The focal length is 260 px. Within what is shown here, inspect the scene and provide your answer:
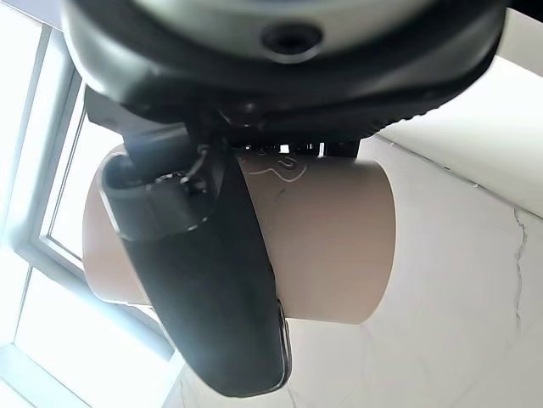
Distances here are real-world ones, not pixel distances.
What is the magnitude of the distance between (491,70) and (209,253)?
12.91 inches

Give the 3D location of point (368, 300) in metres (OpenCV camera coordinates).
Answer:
(0.036, 0.032, 0.093)

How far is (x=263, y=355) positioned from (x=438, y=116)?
0.448 metres

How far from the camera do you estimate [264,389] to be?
0.081 m

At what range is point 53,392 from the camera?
112.4 centimetres

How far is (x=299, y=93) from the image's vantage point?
0.050 metres

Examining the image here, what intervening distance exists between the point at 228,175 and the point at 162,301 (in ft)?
0.118

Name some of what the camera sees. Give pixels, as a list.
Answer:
- cup (330, 247)

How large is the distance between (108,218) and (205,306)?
5.3 cm

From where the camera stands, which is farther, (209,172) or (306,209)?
(306,209)

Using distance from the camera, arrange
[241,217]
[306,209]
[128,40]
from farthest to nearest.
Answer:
1. [306,209]
2. [241,217]
3. [128,40]

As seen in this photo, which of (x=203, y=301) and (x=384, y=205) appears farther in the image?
(x=384, y=205)

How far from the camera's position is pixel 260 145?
0.089 m

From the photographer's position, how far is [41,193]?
3.647 feet

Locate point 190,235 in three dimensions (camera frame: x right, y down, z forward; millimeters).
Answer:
(-18, 5, 59)

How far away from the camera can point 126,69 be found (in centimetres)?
4.7

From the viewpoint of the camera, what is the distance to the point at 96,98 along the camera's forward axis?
0.054 m

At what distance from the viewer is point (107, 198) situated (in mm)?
56
